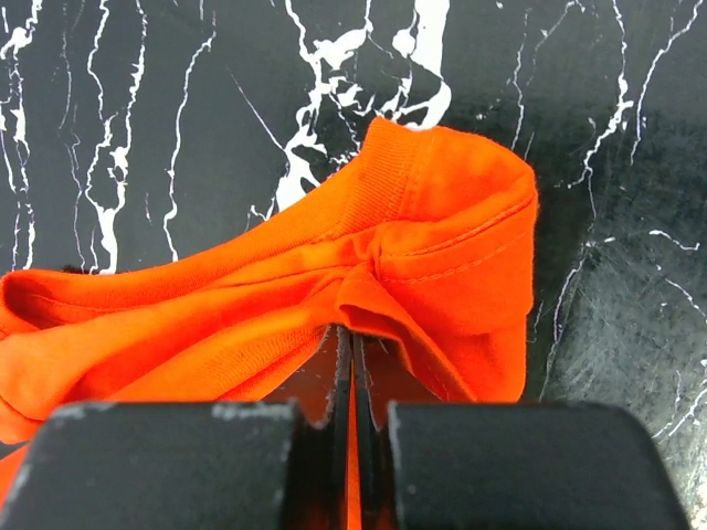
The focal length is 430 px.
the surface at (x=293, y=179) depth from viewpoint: 0.164 meters
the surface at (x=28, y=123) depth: 0.206 meters
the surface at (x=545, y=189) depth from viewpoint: 0.136 meters
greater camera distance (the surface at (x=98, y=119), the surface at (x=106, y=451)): The surface at (x=98, y=119)
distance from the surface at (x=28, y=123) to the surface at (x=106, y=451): 0.239 meters
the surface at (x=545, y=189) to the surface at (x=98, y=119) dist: 0.188 meters
